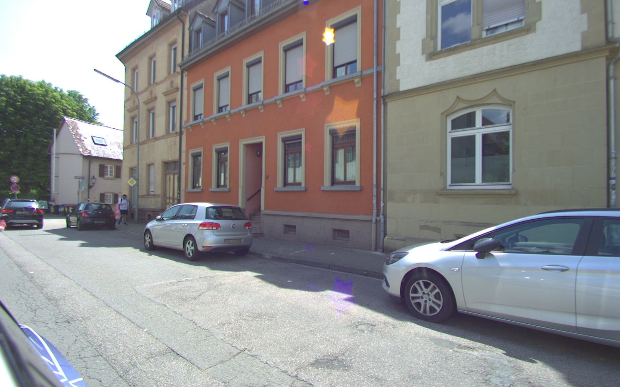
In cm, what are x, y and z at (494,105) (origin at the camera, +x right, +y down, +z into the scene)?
(429, -191, 731)

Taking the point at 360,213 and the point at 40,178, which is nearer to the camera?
the point at 360,213

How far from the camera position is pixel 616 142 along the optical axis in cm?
577

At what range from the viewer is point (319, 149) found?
34.8 feet

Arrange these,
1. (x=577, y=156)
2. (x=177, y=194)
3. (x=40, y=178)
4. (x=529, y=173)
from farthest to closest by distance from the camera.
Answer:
(x=40, y=178) > (x=177, y=194) > (x=529, y=173) > (x=577, y=156)

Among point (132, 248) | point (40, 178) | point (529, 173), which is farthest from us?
point (40, 178)

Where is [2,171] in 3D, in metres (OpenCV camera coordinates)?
(-29.80, -2.04, 31.70)

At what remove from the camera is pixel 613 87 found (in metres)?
5.84

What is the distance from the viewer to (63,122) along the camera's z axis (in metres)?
31.8

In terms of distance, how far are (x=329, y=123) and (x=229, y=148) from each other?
5572 millimetres

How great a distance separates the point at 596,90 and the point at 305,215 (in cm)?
774

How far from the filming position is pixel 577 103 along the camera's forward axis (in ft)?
20.0

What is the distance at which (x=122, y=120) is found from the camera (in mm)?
22784

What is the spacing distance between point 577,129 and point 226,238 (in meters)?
7.79

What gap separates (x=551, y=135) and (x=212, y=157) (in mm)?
12526

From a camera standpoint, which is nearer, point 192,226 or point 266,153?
point 192,226

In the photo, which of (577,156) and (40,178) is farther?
(40,178)

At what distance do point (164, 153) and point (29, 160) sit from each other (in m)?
24.1

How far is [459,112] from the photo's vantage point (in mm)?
7754

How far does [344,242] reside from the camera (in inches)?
387

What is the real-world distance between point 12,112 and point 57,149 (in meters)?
5.70

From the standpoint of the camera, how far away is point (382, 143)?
9.04 meters

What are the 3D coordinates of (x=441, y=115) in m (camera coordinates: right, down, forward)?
(3.28, -1.79, 7.76)
